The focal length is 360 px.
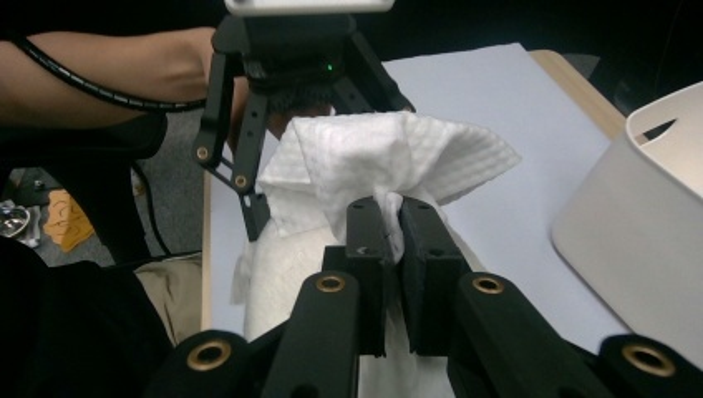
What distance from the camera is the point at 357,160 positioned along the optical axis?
10.1 centimetres

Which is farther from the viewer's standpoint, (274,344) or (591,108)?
(591,108)

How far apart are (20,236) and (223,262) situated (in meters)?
1.16

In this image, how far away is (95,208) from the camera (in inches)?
19.48

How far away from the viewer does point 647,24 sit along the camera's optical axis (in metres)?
1.35

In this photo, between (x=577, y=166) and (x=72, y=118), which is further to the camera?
(x=577, y=166)

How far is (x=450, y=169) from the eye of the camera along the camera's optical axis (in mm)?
125

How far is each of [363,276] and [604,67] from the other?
6.134ft

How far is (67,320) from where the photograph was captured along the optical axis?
1.100ft

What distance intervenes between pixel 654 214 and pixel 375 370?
0.27 meters

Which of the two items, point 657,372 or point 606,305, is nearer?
point 657,372

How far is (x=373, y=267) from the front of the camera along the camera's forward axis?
7.5cm

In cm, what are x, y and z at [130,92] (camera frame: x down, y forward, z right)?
(-9.2, 30.7, -19.0)

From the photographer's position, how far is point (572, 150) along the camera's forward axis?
0.46 meters

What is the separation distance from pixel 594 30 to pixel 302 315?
1.83 meters

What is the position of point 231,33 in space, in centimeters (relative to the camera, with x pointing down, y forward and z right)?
(-8.3, 18.1, -6.1)

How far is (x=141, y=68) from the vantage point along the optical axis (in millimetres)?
296

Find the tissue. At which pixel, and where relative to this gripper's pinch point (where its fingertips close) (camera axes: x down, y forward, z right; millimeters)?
(373,156), offset (-18, -13, -3)
